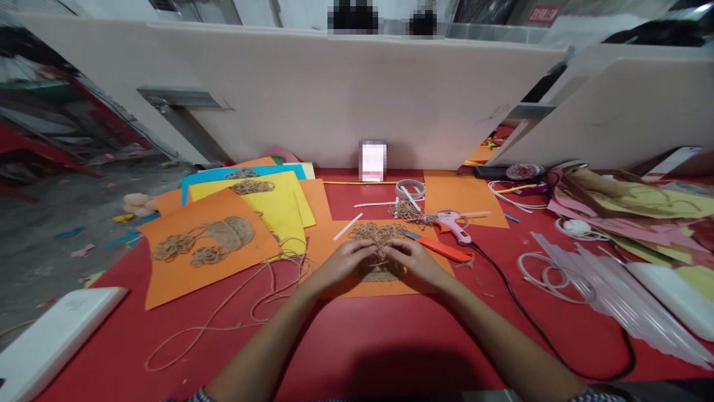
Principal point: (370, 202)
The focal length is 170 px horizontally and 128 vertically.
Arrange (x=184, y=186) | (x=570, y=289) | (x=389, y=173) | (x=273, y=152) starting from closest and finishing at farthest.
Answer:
(x=570, y=289) → (x=184, y=186) → (x=273, y=152) → (x=389, y=173)

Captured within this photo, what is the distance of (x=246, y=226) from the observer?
1.240 ft

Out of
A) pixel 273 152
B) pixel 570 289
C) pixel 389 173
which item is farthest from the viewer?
pixel 389 173

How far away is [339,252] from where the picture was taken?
27.6cm

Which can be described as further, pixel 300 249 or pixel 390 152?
pixel 390 152

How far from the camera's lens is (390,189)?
0.551 meters

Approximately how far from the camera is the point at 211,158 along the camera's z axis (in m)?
0.531

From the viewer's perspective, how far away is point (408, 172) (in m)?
0.634

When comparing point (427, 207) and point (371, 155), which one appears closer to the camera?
point (427, 207)

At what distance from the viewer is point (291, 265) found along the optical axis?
342 millimetres

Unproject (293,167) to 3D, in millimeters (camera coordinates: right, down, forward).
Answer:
(-229, -136, 518)

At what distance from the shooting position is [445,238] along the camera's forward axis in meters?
0.413

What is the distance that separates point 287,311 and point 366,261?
16.1 cm

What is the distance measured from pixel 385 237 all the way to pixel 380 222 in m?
0.057

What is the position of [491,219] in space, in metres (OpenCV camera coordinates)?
(0.322, 0.064, 0.466)

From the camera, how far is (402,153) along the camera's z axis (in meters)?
0.579

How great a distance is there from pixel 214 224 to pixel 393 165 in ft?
1.804

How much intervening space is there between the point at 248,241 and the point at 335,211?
20.4 cm

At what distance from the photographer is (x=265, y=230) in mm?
382

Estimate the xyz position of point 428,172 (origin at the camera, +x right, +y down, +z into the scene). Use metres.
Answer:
(0.211, -0.143, 0.636)

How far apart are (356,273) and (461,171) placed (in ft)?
1.893

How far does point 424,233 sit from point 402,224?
0.059 meters

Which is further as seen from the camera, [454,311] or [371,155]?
[371,155]
